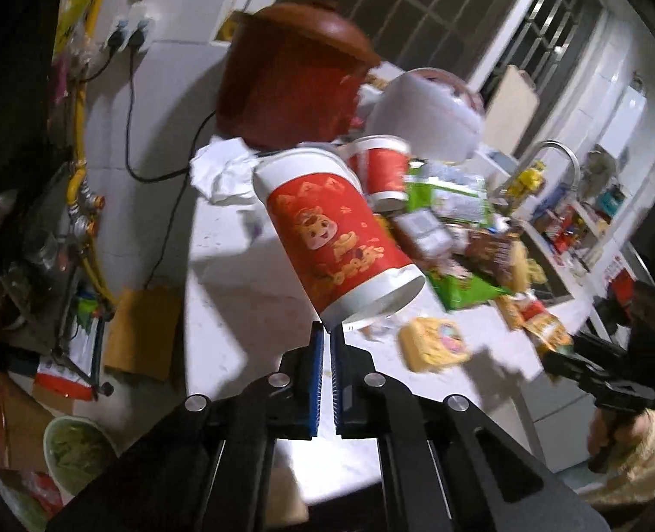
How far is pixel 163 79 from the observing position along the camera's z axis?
0.339 metres

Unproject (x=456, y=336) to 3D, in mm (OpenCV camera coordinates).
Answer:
(117, 65, 216)

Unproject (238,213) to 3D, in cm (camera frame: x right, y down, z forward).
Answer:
(-8.2, -4.9, 23.4)

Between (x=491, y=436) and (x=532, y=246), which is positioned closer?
(x=491, y=436)

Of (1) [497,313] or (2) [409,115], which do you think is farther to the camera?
(2) [409,115]

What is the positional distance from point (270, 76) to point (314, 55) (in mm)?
58

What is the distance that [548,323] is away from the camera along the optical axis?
0.188m

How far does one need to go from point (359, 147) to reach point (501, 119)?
0.877 meters

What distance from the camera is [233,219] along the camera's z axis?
0.747 feet

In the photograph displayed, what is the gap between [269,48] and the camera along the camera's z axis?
223 mm

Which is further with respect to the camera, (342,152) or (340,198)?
(342,152)

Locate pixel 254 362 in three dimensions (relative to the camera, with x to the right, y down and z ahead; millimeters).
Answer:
(-46, 60, 153)

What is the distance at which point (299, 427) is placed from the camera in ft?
0.203

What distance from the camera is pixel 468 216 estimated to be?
0.310m

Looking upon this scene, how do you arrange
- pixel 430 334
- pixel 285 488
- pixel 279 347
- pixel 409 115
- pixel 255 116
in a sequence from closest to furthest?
pixel 285 488
pixel 279 347
pixel 430 334
pixel 255 116
pixel 409 115

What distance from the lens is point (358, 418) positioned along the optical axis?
0.066 metres

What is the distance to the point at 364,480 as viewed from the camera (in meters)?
0.125

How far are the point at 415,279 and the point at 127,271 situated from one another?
2.863ft

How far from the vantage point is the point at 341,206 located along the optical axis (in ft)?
0.376

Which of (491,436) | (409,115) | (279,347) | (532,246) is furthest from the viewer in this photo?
(532,246)

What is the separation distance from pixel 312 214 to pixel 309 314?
10.2cm

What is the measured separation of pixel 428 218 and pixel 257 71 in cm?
26.1
